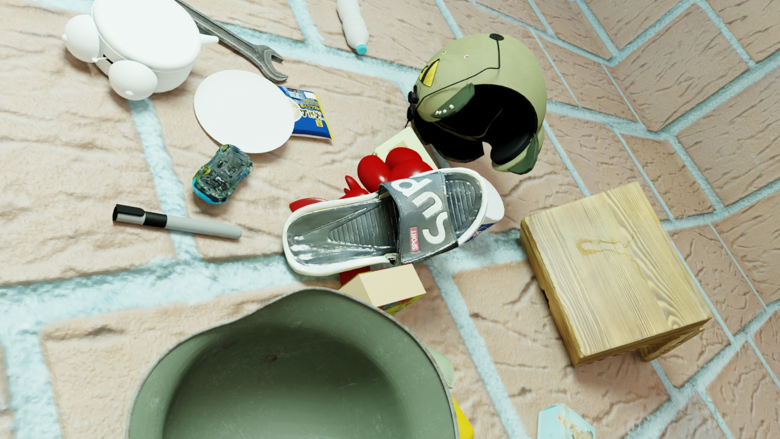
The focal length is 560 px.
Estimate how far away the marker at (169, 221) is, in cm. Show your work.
Edges: (113, 212), (242, 233)
Actual size across the line of sight ≈ 14.4 cm
Apparent size = √((242 − 113)² + (233 − 212)²) = 131 px
Distance = focal length × actual size / apparent size = 560 × 14.4 / 131 = 61.6 cm
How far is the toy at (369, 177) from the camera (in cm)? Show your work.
Edges: (416, 151), (342, 285)
Actual size across the line of sight ≈ 21.0 cm
Apparent size = √((416 − 342)² + (285 − 151)²) = 153 px
Distance = focal length × actual size / apparent size = 560 × 21.0 / 153 = 76.9 cm
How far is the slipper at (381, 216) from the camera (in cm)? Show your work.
Edges: (285, 252), (499, 195)
Actual size across the line of sight ≈ 27.0 cm
Apparent size = √((499 − 285)² + (252 − 195)²) = 221 px
Distance = focal length × actual size / apparent size = 560 × 27.0 / 221 = 68.4 cm
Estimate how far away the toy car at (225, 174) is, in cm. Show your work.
Edges: (242, 150), (202, 199)
Actual size across the line of sight ≈ 7.7 cm
Apparent size = √((242 − 202)² + (199 − 150)²) = 63 px
Distance = focal length × actual size / apparent size = 560 × 7.7 / 63 = 68.4 cm
